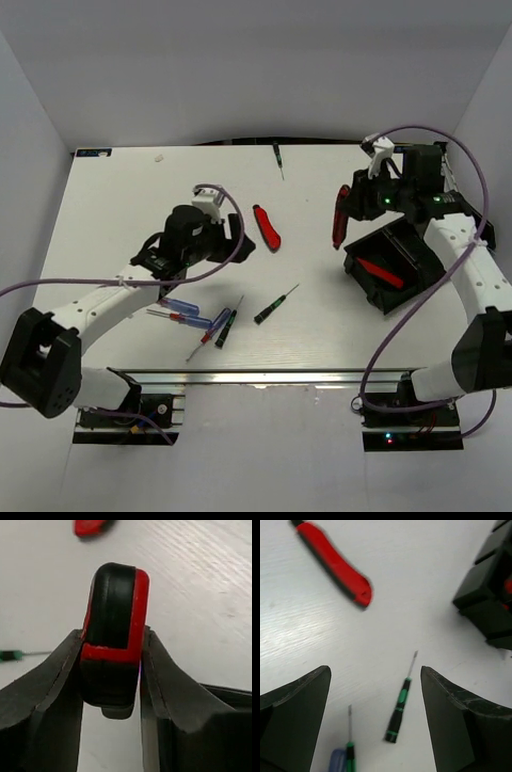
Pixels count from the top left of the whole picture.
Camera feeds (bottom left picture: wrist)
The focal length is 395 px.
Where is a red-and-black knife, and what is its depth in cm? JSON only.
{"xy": [115, 613], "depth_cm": 11.3}
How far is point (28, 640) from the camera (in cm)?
39.3
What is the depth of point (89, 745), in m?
0.365
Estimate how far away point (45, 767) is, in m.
0.075
